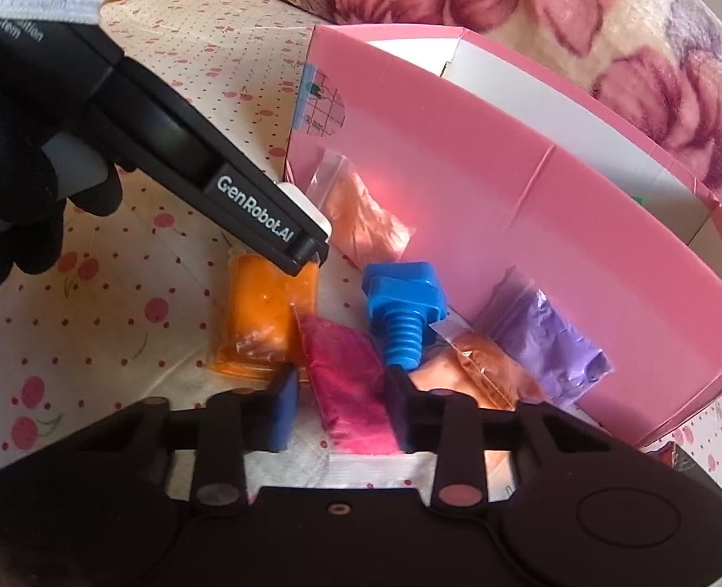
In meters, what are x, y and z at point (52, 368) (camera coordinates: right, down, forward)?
(-0.123, 0.031, 0.129)

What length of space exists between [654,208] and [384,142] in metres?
0.26

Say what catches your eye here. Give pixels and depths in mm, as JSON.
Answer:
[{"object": "blue plastic bolt", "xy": [401, 310], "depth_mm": 181}, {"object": "orange bag", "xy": [264, 318], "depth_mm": 161}]

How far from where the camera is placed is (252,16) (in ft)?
1.69

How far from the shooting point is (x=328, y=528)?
0.170 ft

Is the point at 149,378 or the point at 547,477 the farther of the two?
the point at 149,378

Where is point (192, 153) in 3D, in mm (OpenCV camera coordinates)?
(-40, -34, 89)

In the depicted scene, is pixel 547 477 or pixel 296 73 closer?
pixel 547 477

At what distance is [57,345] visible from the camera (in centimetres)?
13.6

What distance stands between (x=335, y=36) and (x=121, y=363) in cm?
17.9

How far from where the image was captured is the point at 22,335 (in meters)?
0.13

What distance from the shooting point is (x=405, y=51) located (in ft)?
0.84

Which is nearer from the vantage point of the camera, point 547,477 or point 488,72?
point 547,477

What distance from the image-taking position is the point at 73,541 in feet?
0.12

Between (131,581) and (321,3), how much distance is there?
746mm

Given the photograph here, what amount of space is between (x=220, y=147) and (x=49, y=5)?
0.06 m

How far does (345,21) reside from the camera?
1.860ft

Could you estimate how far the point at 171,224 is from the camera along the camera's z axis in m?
0.20
